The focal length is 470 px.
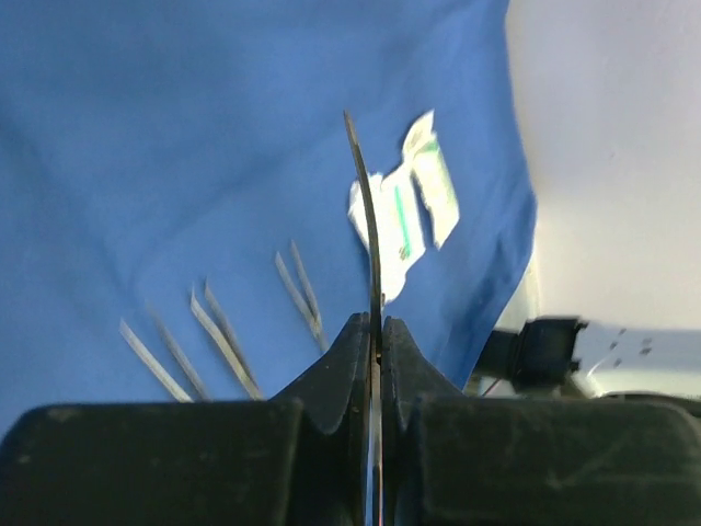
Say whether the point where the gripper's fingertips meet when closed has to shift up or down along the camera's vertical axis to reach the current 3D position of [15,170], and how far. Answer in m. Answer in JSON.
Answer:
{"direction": "up", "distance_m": 0.054}

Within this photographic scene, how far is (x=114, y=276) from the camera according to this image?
22.3 cm

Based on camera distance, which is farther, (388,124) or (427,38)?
(427,38)

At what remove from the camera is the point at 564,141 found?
0.671 metres

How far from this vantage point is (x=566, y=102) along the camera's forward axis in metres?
0.638

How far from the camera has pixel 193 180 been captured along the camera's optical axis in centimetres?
25.2

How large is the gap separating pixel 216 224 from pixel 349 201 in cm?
12.4

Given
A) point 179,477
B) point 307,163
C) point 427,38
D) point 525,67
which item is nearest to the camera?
point 179,477

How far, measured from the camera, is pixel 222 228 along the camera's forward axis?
0.270m

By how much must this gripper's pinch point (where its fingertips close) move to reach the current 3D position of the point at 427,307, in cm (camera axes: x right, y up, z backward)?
(7.3, -2.7, -33.3)

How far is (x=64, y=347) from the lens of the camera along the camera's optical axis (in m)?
0.208

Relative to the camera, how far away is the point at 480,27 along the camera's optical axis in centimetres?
53.5

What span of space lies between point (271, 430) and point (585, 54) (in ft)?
2.296

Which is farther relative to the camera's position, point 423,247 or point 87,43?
point 423,247

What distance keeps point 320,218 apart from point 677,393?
0.357 metres

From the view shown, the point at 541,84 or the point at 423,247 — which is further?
the point at 541,84

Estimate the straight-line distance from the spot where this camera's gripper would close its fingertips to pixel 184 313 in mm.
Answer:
141

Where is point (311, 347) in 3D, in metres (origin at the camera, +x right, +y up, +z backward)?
(-0.027, -0.060, -0.339)

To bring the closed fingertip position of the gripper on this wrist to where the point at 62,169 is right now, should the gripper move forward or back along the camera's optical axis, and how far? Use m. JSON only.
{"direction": "forward", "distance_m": 0.053}

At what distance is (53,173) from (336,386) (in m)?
0.173

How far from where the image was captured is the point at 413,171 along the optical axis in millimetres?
431

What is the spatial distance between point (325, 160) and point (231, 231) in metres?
0.097

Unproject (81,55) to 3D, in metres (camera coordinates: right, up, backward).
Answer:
(-0.112, 0.087, -0.204)

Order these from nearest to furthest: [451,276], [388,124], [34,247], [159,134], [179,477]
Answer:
[179,477] → [34,247] → [159,134] → [388,124] → [451,276]

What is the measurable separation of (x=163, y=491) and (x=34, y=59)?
8.50 inches

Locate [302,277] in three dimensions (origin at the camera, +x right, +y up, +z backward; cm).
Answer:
(-3.2, -1.0, -32.6)

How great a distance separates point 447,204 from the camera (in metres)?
0.486
